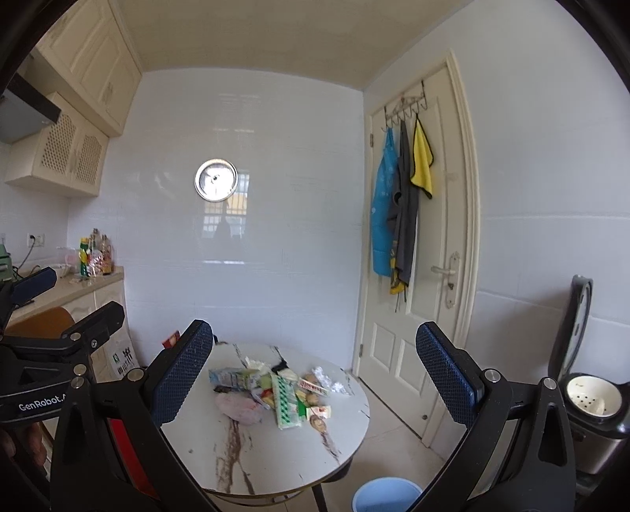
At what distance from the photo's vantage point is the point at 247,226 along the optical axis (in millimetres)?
1559

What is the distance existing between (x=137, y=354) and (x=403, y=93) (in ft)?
8.548

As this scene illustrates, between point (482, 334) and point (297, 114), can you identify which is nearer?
point (482, 334)

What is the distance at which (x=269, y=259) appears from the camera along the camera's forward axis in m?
1.615

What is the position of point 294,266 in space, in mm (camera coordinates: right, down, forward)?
(-122, 83, 1671)

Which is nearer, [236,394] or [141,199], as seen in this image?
[236,394]

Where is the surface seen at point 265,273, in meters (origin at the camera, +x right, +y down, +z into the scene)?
(-0.317, 0.129, 1.611)

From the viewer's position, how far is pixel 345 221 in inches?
69.64

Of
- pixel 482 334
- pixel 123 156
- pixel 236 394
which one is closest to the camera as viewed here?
pixel 236 394

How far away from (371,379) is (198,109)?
2320 millimetres

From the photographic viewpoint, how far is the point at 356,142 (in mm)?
1773

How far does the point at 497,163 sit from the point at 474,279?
48.0cm

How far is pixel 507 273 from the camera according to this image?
26.77 inches

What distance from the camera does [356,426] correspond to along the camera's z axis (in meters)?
0.389

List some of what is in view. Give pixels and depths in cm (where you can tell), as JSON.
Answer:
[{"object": "blue bin", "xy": [384, 496]}, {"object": "round marble table", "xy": [267, 452], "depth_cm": 30.9}]

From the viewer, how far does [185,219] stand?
142.7 centimetres

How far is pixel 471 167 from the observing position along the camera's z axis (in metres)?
0.833

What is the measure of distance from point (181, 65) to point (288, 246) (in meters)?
1.698
